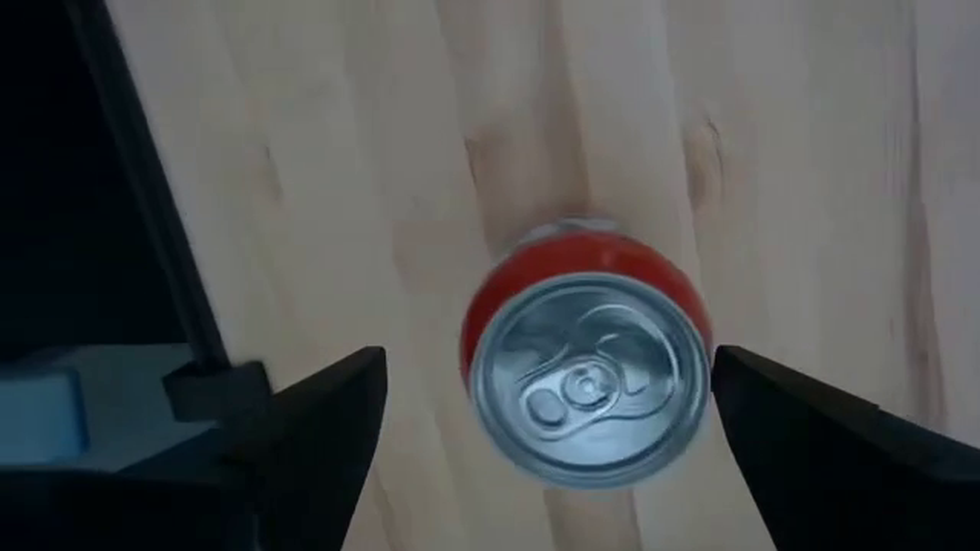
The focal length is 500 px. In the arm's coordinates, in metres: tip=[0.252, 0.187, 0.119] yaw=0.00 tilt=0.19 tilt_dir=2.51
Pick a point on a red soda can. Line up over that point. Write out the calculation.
Red soda can: pixel (590, 375)
Spot straight below the gripper: (542, 359)
Gap right in the image ≈ 0.010 m
Gap up in the image ≈ -0.003 m
Image right, in the arm's axes = (cos(yaw), sin(yaw)) = (cos(0.00), sin(0.00)) = (1.000, 0.000)
Image up, in the arm's axes = (-sin(yaw), cos(yaw)) = (0.000, 1.000)
Move = gap right · image right + gap up · image up = 0.010 · (1.000, 0.000) + (-0.003) · (0.000, 1.000) = (0.010, -0.003) m
Target = tip + move = (0.252, 0.187) + (0.010, -0.003) = (0.262, 0.184) m
Length of the move = √(0.010² + (-0.003)²) = 0.010 m
Lined up before the move (within 0.02 m)? 0.010 < 0.02, so yes
